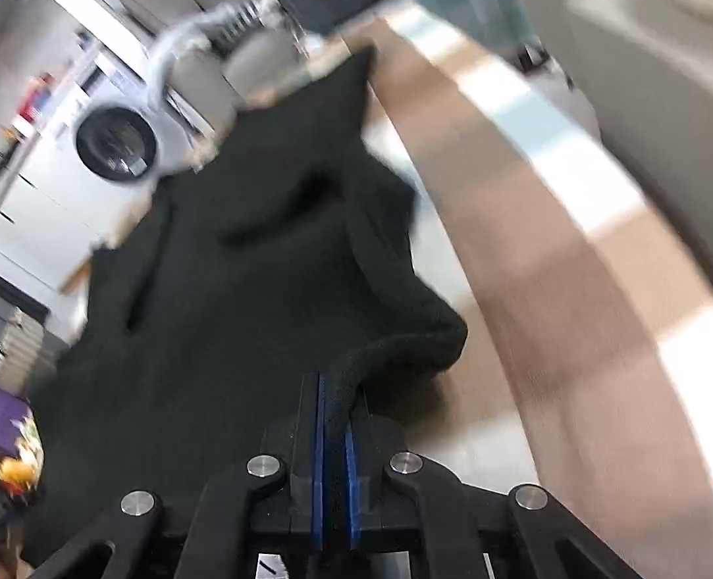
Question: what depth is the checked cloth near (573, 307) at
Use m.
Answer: about 0.160 m

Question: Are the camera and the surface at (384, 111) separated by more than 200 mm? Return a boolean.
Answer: true

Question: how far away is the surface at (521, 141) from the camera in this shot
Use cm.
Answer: about 22.6 cm

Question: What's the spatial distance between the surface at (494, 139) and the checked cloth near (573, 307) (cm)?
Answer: about 13.2 cm

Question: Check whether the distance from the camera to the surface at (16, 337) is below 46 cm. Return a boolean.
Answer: false

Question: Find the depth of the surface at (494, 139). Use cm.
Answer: about 24.0 cm

